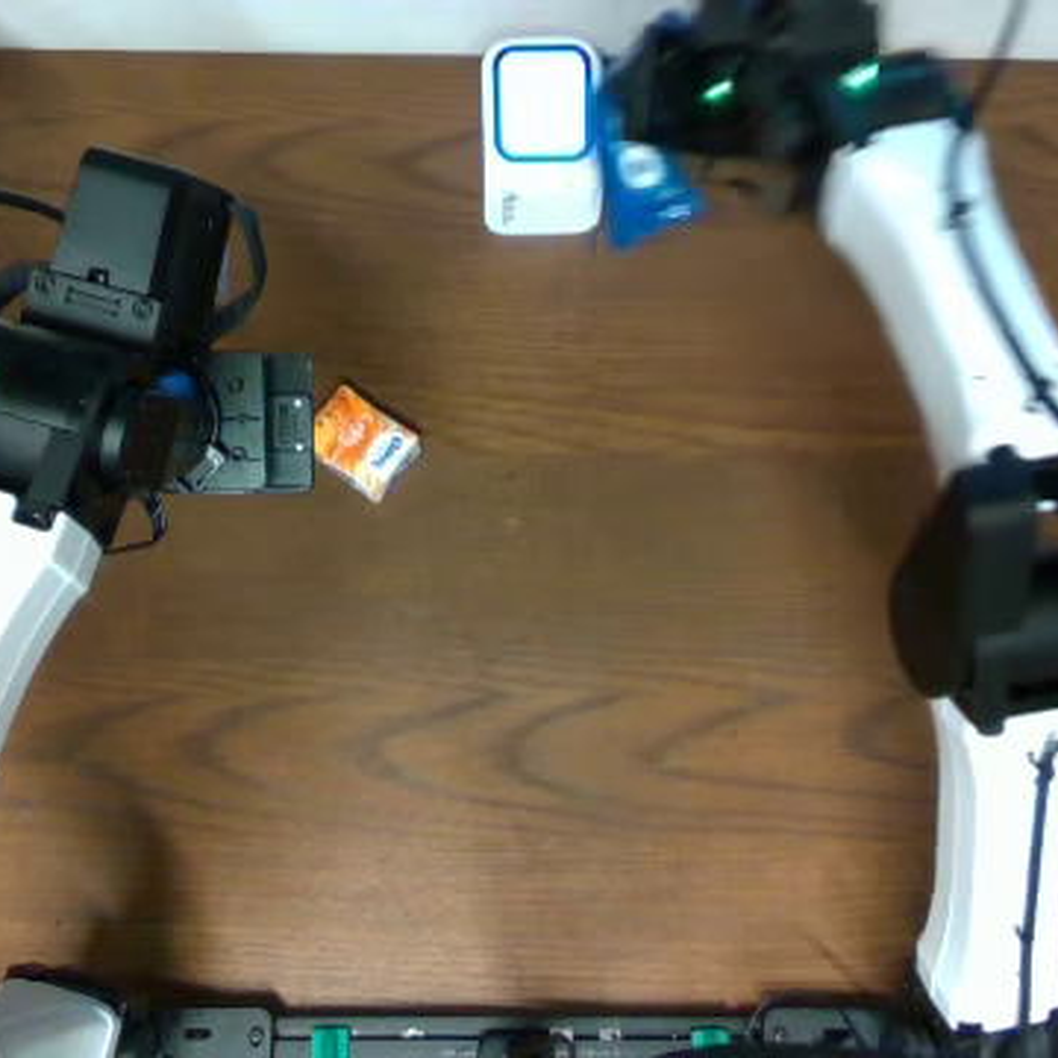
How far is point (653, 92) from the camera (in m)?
0.770
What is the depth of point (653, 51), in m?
0.761
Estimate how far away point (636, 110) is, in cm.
76.9
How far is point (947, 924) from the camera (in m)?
0.674
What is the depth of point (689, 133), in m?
0.783
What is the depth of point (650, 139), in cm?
77.9
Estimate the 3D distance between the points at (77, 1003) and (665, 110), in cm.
58.3
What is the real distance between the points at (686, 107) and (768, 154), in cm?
12.9
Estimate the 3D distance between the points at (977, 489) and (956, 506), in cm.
1.1
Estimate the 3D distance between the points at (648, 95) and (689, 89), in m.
0.023
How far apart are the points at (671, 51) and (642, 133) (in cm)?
4.8
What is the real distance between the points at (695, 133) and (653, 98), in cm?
3.2
